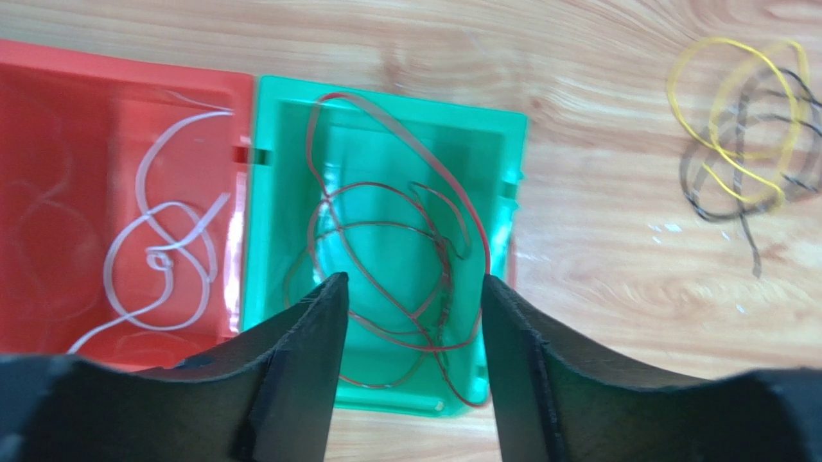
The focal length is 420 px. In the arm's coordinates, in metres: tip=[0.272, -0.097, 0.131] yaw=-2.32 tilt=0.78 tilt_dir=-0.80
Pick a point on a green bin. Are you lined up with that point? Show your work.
Green bin: pixel (289, 164)
Spot straight below the gripper: (407, 247)
Offset right in the image: about -0.061 m
Offset up in the image: about 0.047 m
Image right, in the arm's axes = (cos(yaw), sin(yaw)) = (cos(-2.32), sin(-2.32)) = (-0.681, -0.732)
Image up, in the arm's axes = (-sin(yaw), cos(yaw)) = (0.732, -0.681)
Move = offset right * image right + offset up * image up = -0.061 * (-0.681, -0.732) + 0.047 * (0.732, -0.681) = (0.076, 0.013) m
Goal = tip + move = (0.272, -0.097) + (0.076, 0.013) = (0.348, -0.084) m
Distance to move = sqrt(0.076^2 + 0.013^2) = 0.077 m
Lined up (within 0.02 m)? 0.077 >= 0.02, so no
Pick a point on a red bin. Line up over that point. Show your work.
Red bin: pixel (59, 173)
Spot straight below the gripper: (407, 247)
Offset right in the image: about -0.190 m
Offset up in the image: about 0.043 m
Image right, in the arm's axes = (cos(yaw), sin(yaw)) = (cos(-2.32), sin(-2.32)) = (-0.681, -0.732)
Image up, in the arm's axes = (-sin(yaw), cos(yaw)) = (0.732, -0.681)
Move = offset right * image right + offset up * image up = -0.190 * (-0.681, -0.732) + 0.043 * (0.732, -0.681) = (0.161, 0.110) m
Goal = tip + move = (0.272, -0.097) + (0.161, 0.110) = (0.433, 0.013) m
Distance to move = sqrt(0.161^2 + 0.110^2) = 0.195 m
Lined up already (within 0.02 m)? 0.195 >= 0.02, so no
